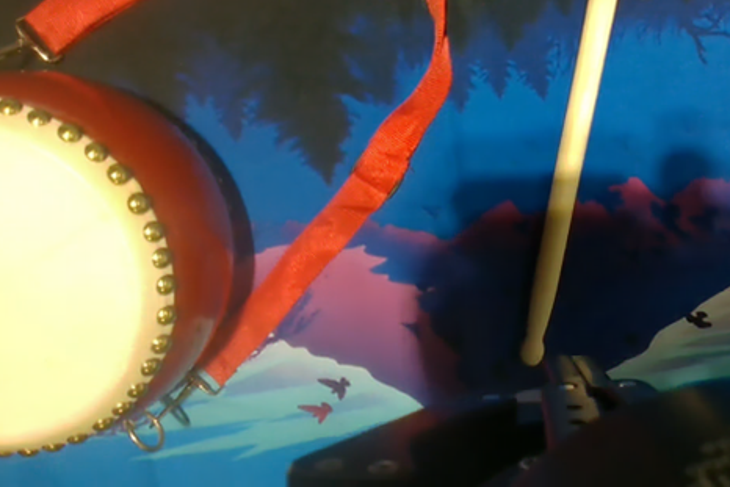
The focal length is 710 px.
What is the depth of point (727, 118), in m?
0.412
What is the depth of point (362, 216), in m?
0.416
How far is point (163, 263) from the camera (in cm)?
31.3
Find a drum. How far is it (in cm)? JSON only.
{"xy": [88, 226], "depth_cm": 30.3}
